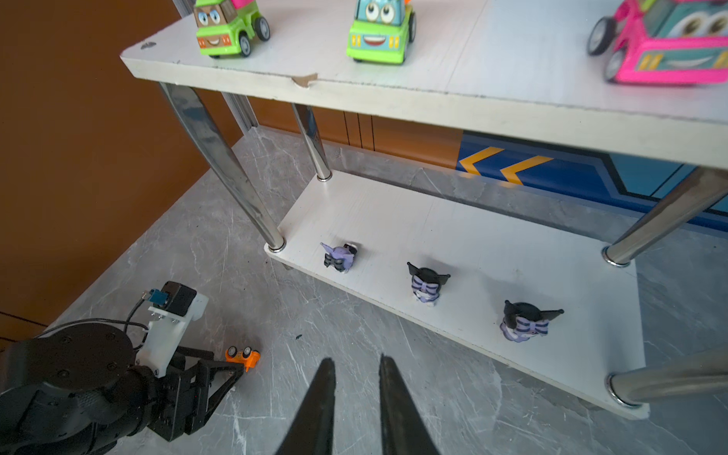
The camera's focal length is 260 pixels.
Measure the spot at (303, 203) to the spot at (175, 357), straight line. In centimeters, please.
27.7 cm
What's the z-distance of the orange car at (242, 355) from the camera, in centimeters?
37.9 cm
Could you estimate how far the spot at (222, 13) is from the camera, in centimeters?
14.7 cm
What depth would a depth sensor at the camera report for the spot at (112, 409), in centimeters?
22.4 cm
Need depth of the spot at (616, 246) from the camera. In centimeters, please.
34.5 cm
